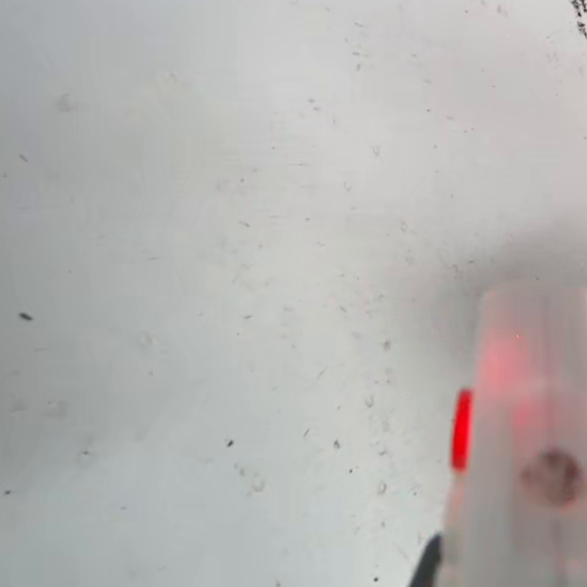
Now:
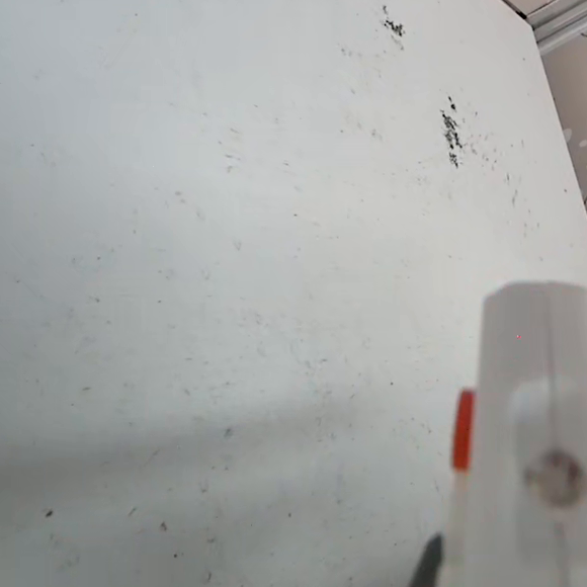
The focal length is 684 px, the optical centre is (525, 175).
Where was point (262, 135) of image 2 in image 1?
[387, 25]
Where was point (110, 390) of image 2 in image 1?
[271, 315]
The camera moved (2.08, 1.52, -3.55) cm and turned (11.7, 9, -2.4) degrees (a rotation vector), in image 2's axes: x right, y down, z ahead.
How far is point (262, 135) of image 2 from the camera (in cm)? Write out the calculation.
Match in image 1: (387, 25)
Lens distortion: small, but non-square pixels can throw off triangulation
Depth: about 35.9 cm
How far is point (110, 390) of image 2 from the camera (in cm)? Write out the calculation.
Match in image 1: (271, 315)
Lens distortion: small, but non-square pixels can throw off triangulation
Depth: about 24.2 cm
